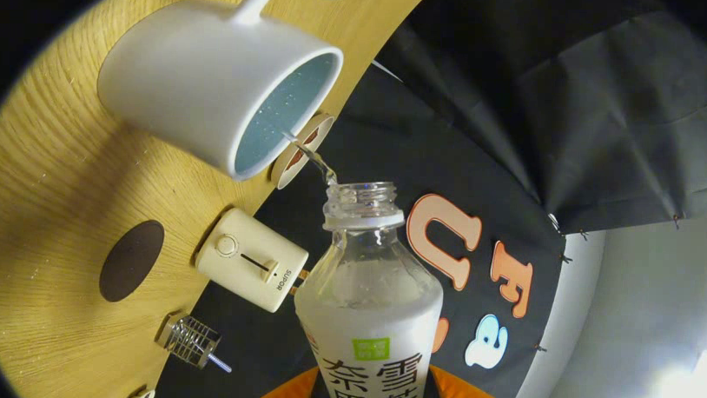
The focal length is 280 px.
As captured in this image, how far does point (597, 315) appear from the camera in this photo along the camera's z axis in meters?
1.762

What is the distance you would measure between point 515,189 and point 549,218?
389 millimetres

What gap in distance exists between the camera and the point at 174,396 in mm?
418

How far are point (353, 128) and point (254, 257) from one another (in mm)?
674

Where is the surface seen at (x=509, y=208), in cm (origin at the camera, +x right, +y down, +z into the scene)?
(68.9, 2.6, 113.8)

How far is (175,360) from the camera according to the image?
1.538ft

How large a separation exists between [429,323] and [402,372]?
25 mm

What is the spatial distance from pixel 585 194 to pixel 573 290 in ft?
4.600

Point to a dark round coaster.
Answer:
(131, 261)

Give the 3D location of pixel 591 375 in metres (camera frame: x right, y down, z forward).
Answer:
(2.067, 1.628, 1.310)

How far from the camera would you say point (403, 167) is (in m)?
0.937

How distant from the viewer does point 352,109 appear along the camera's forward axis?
0.966 metres

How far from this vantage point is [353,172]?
0.851m

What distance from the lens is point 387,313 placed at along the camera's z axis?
8.0 cm

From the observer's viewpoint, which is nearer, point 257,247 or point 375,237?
point 375,237

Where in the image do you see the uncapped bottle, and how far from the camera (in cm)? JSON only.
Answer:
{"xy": [371, 308], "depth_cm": 8.1}

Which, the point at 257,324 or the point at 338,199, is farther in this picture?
the point at 257,324

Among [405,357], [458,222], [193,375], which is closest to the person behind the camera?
[405,357]

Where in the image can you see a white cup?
[206, 91]

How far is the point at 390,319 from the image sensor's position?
0.258 feet
